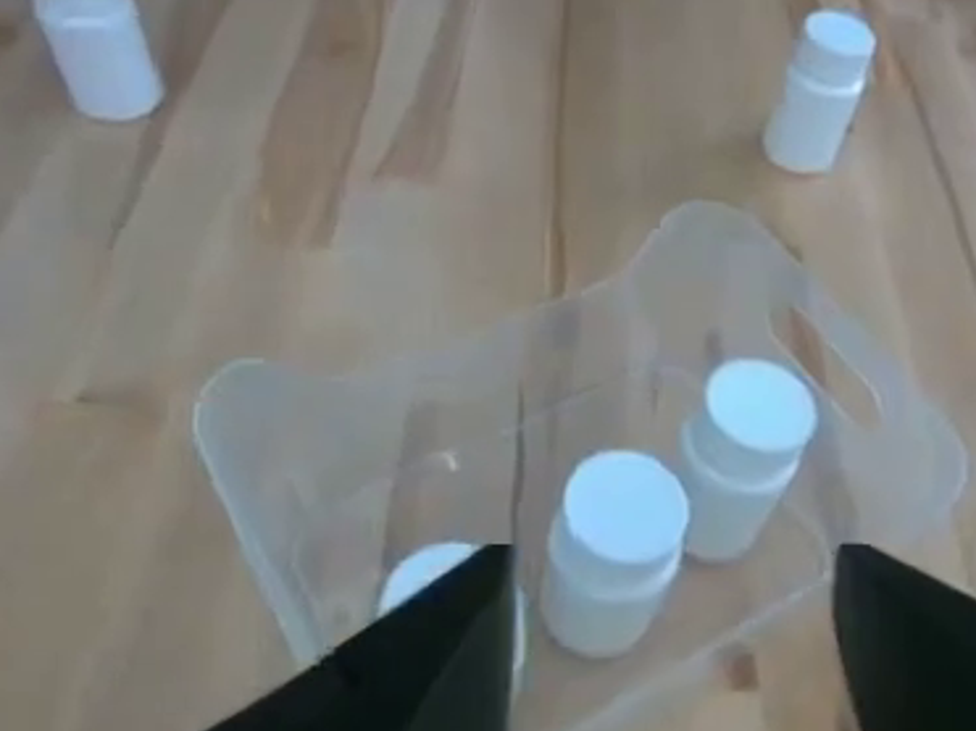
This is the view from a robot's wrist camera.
Gripper yanks the white cap located at (837, 40) sideways, camera view: which way does it go, right or left?
=> left
If the hand sits mid-frame, which side of it, right or left, has more room to spare because of the bottle located at (814, 111)?
=> left
